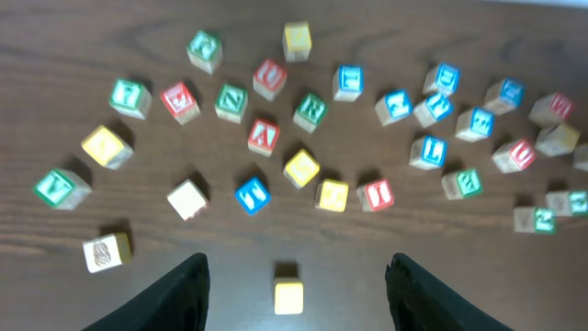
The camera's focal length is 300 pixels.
Q: How far must the fingertips go to be at the yellow-topped cube at x=300, y=169? In meters, please. Digits only.
A: 0.248
Q: sideways and vertical correction to aim the gripper at the white blue-L cube at x=347, y=79? In meters, please. Digits only. Use signs: + is right and down.
A: +0.064, -0.006
Q: how far sideways is the blue-lettered cube at x=252, y=194 from the tool tip
In meters, please. Digits only. Positive means right.
A: -0.048
